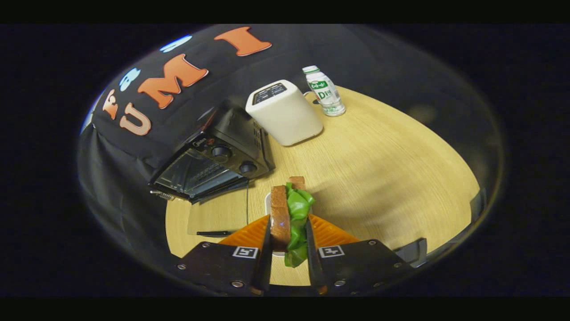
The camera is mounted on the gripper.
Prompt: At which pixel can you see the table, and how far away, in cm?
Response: <392, 178>, 19.7 centimetres

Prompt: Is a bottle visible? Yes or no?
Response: yes

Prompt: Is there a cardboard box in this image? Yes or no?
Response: no

